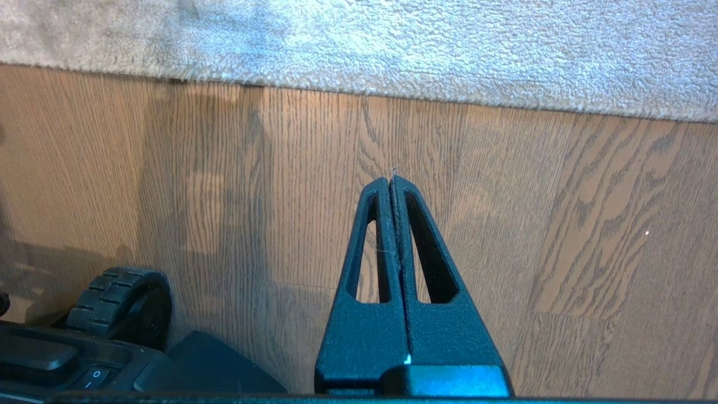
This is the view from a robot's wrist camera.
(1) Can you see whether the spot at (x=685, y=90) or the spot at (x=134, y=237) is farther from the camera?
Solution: the spot at (x=134, y=237)
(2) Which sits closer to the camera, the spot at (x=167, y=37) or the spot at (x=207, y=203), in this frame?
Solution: the spot at (x=167, y=37)
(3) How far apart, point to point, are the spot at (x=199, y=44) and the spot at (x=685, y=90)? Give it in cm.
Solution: 55.1 centimetres
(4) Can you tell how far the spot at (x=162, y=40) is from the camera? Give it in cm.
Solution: 41.8 centimetres
